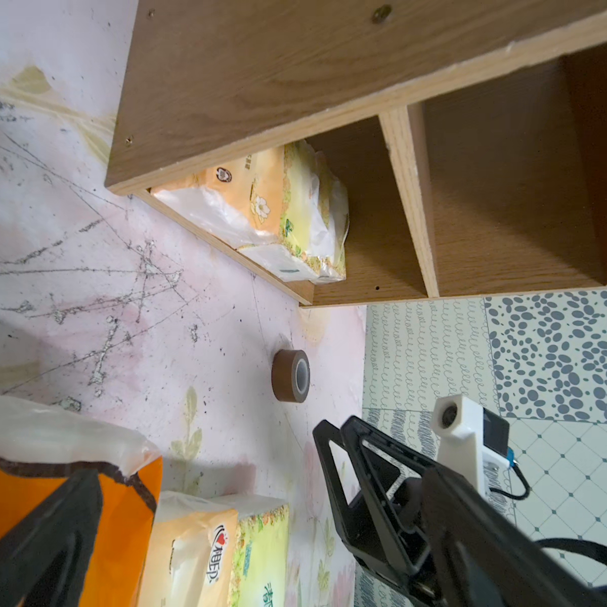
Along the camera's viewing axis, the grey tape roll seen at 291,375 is 377 mm out.
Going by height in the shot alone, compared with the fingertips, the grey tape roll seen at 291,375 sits higher.
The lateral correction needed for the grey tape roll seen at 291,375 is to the right.
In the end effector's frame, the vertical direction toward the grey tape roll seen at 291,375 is down.
